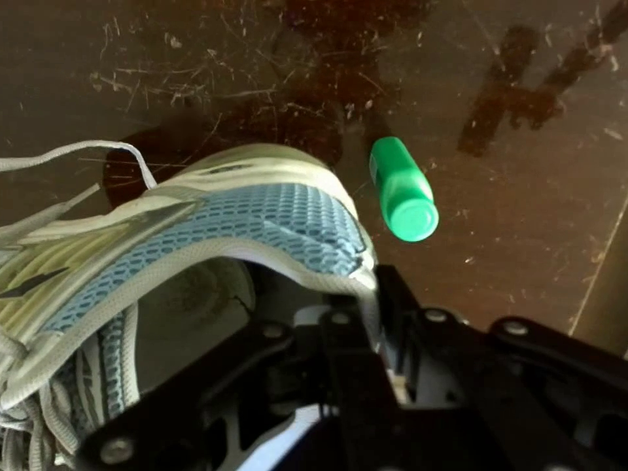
Estimate how far from the lens the small green bottle at pixel [405, 192] is. Report lengths in cm.
24.3

Estimate how far from the lens the spot at [321, 252] is. Report lengths in cm.
14.7

Estimate how far from the lens the spot at [321, 278] is. Report lengths in cm.
14.2

Estimate how far from the lens the spot at [45, 156] is. Report lengths in cm.
31.7

Estimate how far from the lens the spot at [384, 284] is. Report lengths in cm.
15.3

Estimate how far from the lens the spot at [617, 390] is. Report lengths in cm.
10.4

The spot at [285, 43] closer than 70 centimeters to the lens? Yes or no?
yes

Estimate the distance from the camera to the spot at [296, 143]. Report lengths in cm.
31.1

